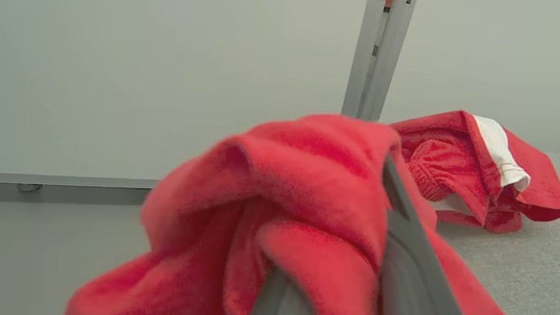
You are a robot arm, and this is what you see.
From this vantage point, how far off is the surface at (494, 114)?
78.1 cm

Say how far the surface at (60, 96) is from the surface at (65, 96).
0.7 cm

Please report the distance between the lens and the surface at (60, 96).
69.7 cm

